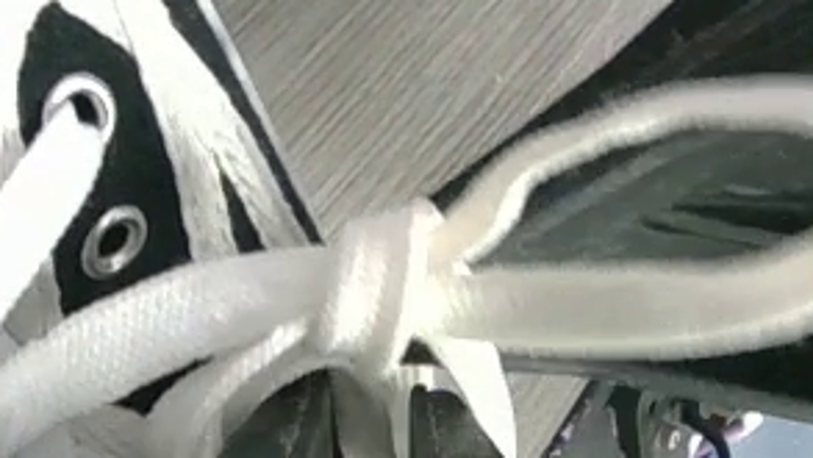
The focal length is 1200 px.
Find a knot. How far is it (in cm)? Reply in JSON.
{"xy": [362, 328], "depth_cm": 12.7}
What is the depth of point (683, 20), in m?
0.146
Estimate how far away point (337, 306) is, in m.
0.126
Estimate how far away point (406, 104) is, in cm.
24.8
